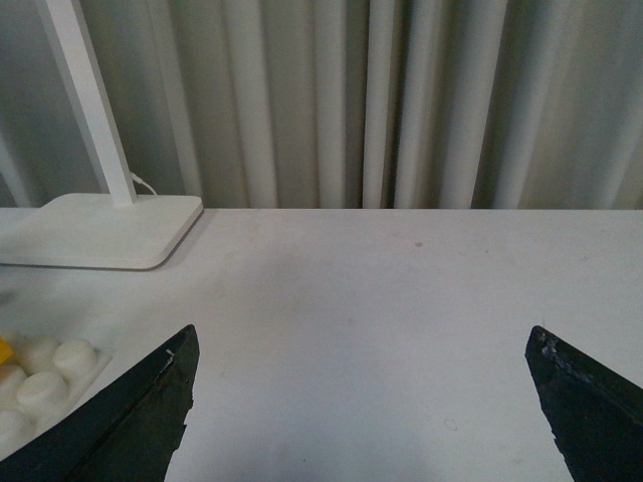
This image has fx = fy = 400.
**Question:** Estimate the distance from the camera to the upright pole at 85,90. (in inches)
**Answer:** 18.1 inches

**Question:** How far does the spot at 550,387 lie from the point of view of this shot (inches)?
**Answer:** 3.6 inches

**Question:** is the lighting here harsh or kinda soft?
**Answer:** fairly soft and dim

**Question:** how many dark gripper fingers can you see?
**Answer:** two

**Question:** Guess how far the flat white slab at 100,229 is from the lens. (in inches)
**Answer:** 19.7 inches

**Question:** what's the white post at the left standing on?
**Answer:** it's standing on a flat white base with rounded corners.

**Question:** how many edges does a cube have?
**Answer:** twelve

